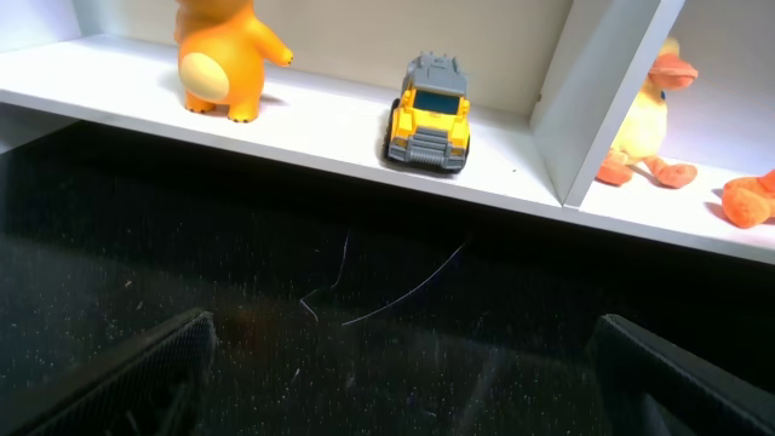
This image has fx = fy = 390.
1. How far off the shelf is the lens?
143 millimeters
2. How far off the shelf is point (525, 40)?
74 millimeters
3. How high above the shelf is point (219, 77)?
39 millimeters
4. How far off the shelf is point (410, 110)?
42 millimeters
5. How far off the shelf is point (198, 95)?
20 millimeters
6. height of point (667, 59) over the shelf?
93 millimeters
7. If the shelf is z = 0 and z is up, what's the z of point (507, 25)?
84 millimeters
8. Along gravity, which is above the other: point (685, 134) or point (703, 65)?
point (703, 65)
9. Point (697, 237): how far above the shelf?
0 millimeters
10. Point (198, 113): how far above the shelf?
0 millimeters
